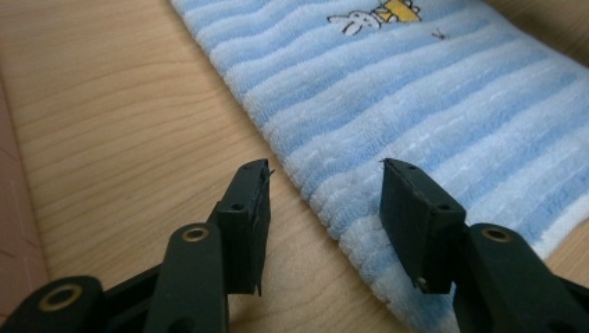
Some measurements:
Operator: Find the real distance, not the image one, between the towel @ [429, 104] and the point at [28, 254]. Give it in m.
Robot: 0.159 metres
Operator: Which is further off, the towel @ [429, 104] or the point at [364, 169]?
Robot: The towel @ [429, 104]
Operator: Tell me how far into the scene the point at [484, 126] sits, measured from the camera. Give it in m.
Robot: 0.134 metres
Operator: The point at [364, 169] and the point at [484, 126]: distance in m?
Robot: 0.070 metres
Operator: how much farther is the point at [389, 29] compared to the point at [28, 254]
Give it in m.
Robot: 0.067 metres
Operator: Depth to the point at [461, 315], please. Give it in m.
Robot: 0.068 metres
